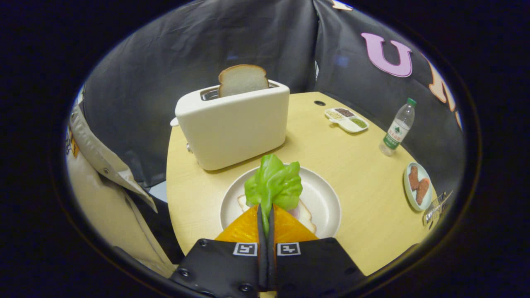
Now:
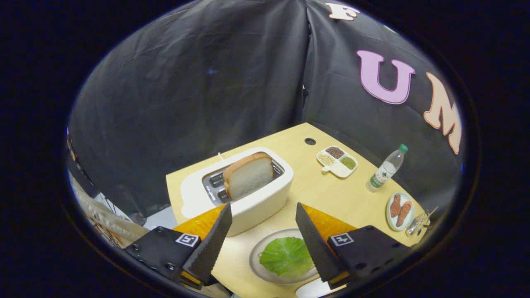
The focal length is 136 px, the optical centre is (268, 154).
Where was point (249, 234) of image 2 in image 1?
[237, 170]
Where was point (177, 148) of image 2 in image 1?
hidden
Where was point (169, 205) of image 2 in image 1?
hidden
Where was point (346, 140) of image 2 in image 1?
[358, 110]
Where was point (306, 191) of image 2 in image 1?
[310, 137]
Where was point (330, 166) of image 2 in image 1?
[338, 120]
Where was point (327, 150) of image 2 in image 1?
[336, 109]
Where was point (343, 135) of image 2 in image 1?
[355, 106]
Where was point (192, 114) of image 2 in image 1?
[208, 78]
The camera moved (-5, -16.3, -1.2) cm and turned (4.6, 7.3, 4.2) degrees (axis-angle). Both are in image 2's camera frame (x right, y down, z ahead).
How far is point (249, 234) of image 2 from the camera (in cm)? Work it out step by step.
In image 1: (237, 170)
Lens distortion: too large to triangulate
Depth by eye ≈ 28.5 cm
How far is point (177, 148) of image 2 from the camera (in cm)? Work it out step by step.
In image 1: hidden, so can't triangulate
Depth by eye ≈ 62.1 cm
